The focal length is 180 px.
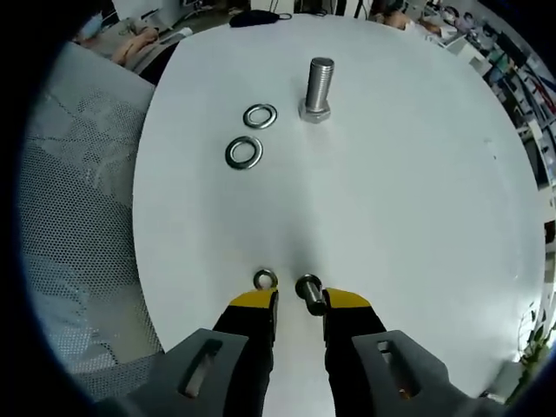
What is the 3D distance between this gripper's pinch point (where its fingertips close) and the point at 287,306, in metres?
0.03

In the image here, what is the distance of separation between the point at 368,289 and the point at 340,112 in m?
0.18

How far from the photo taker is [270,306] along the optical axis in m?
0.09

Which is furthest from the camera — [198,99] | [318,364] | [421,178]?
[198,99]

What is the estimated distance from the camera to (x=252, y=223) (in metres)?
0.15

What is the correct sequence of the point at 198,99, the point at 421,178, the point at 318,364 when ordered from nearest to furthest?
1. the point at 318,364
2. the point at 421,178
3. the point at 198,99

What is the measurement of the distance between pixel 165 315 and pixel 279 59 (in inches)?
13.76

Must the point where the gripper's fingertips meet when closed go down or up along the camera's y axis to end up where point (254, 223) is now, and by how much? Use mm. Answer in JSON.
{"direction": "up", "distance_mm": 43}

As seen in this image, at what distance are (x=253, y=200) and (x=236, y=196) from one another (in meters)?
0.01

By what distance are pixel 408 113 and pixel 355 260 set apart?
0.20m

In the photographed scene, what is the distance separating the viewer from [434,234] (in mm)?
150

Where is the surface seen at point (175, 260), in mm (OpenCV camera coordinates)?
(-108, 48, 142)

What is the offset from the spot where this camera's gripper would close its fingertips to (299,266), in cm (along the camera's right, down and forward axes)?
(-0.5, -0.9, 1.6)

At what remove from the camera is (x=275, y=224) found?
151 millimetres

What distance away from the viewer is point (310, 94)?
0.15 meters

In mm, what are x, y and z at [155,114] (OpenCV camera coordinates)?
(-193, -134, 182)

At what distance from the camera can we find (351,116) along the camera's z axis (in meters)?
0.18

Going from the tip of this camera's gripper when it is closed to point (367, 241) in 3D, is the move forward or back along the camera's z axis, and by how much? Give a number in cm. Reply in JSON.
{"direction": "forward", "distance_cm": 2.1}

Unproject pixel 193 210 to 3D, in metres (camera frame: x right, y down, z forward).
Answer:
(-0.090, 0.002, 0.152)

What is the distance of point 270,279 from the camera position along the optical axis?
14.0cm

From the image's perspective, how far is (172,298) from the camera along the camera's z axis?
133 mm

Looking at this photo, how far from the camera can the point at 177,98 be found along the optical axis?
7.34 inches

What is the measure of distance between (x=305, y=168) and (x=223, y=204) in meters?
0.08

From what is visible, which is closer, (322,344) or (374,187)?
(322,344)

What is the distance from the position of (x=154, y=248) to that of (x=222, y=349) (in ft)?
0.48

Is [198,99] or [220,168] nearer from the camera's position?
[220,168]

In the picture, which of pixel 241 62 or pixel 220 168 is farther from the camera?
pixel 241 62
